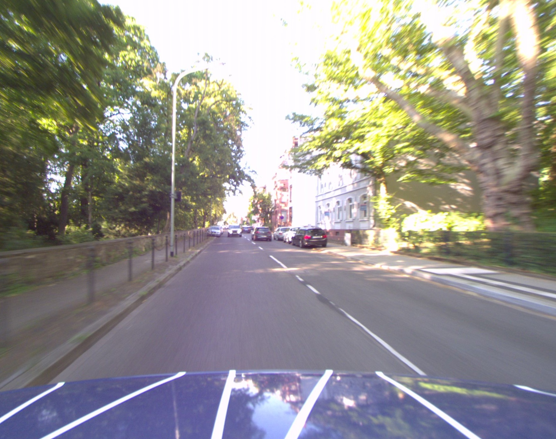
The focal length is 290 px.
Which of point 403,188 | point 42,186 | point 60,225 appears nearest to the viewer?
point 42,186

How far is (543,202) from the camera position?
50.6 ft

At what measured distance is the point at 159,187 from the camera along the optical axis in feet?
49.6

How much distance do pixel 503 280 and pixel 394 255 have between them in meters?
6.29

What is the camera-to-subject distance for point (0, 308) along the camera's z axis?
449cm

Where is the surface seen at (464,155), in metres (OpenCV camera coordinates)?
(6.36, -2.23, 11.31)

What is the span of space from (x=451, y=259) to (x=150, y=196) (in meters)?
14.6

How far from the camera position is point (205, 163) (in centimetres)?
2407

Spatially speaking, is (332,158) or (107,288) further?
(332,158)

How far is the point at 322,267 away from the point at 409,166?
1161 cm

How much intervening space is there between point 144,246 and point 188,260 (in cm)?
279

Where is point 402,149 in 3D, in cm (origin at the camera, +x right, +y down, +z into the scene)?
(648, -375, 1684)

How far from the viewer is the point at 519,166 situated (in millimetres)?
10093

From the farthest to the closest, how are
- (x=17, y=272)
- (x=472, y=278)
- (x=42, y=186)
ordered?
(x=42, y=186) → (x=472, y=278) → (x=17, y=272)

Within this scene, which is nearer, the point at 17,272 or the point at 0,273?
the point at 0,273

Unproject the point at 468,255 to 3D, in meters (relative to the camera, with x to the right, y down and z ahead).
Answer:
(6.60, 1.31, 11.34)

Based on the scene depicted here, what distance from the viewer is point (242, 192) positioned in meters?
36.2

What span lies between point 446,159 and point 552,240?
16.0 m

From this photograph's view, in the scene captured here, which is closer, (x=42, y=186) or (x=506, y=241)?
(x=506, y=241)

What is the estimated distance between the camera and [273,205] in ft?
213

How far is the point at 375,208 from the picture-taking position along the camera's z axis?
20.2 m

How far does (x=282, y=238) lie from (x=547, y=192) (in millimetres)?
18801

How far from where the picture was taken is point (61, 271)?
648 centimetres
